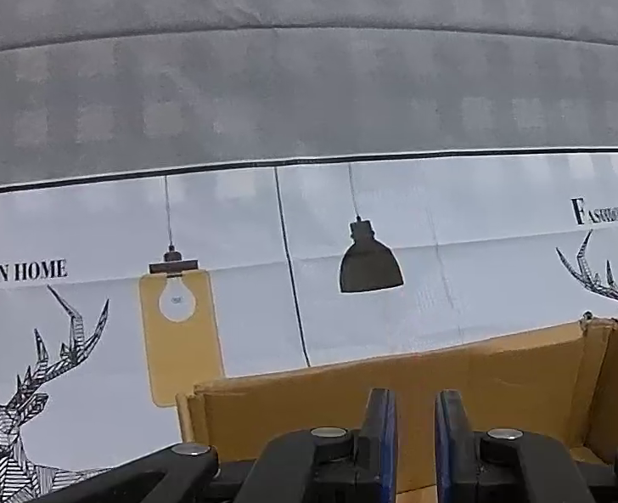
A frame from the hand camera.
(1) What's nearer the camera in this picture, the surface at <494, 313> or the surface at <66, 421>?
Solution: The surface at <66, 421>
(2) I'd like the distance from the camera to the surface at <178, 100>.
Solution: 55 centimeters
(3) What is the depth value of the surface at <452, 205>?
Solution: 59 centimeters
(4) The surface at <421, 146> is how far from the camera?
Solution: 60 centimeters
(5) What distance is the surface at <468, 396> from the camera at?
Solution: 37 centimeters
